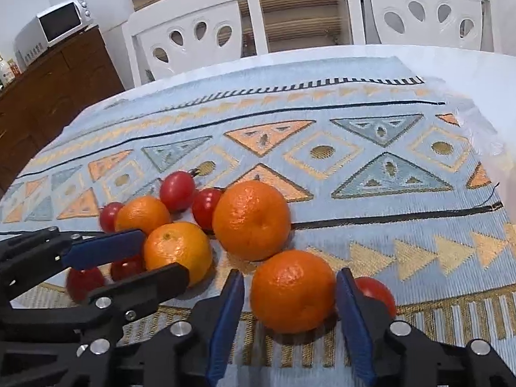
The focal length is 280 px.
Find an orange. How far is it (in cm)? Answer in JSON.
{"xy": [293, 290], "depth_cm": 11.5}
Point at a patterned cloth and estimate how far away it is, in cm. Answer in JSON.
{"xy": [377, 235], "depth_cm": 16.2}
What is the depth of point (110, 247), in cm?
14.3
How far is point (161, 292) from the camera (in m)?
0.120
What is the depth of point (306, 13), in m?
1.332
